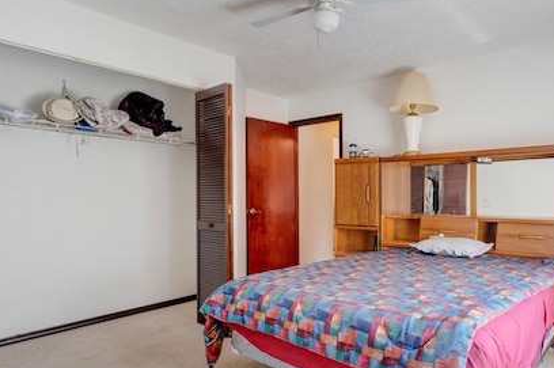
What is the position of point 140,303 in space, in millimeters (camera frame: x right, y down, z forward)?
(-1373, 1225, 4319)

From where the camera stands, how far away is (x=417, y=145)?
160 inches

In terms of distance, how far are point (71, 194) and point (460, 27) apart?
3.64m

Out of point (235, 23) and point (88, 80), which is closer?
point (235, 23)

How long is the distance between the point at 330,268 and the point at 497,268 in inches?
45.7

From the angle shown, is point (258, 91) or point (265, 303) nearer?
point (265, 303)

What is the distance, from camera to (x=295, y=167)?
5525 mm

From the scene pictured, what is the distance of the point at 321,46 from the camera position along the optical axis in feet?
12.0

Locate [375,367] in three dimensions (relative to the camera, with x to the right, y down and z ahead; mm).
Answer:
(420, 776, 1690)

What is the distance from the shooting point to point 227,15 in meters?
3.13

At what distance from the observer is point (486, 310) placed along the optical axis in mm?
1711

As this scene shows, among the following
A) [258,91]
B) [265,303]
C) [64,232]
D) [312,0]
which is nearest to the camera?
[265,303]

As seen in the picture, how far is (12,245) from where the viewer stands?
356 centimetres

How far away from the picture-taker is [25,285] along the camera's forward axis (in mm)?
3597

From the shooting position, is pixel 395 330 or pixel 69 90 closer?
pixel 395 330

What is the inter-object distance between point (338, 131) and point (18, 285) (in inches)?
147

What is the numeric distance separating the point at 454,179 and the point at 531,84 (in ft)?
3.46

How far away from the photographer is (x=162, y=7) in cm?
304

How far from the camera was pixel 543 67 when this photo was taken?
338 cm

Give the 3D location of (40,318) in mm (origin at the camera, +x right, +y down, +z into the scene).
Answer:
(-1985, 1143, 3655)

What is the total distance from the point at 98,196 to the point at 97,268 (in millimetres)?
679

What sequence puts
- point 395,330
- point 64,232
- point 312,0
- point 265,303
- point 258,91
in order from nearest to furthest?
1. point 395,330
2. point 265,303
3. point 312,0
4. point 64,232
5. point 258,91

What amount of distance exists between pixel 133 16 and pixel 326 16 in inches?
62.9
